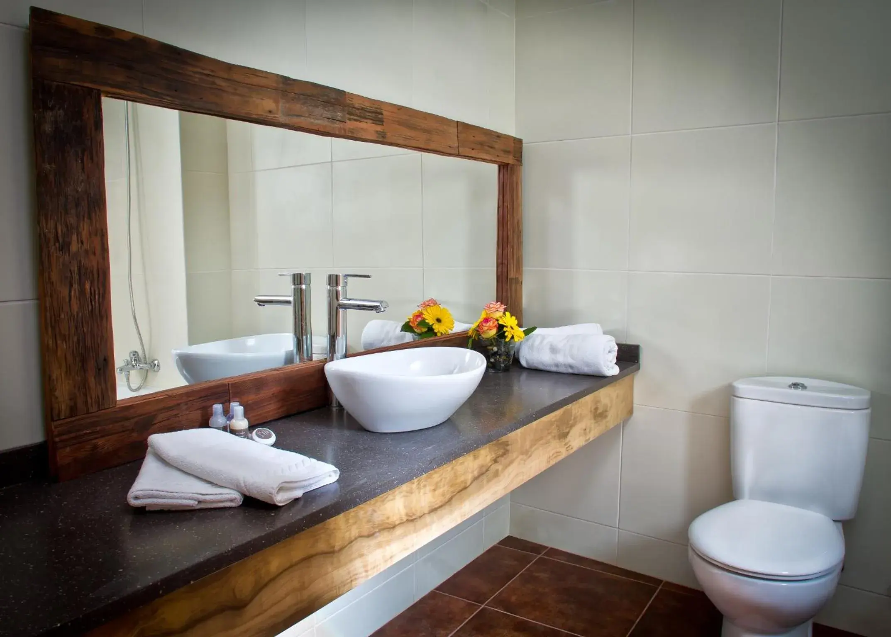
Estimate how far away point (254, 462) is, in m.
1.204
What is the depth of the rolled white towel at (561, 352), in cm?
234.8
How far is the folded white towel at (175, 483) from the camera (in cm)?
114.9
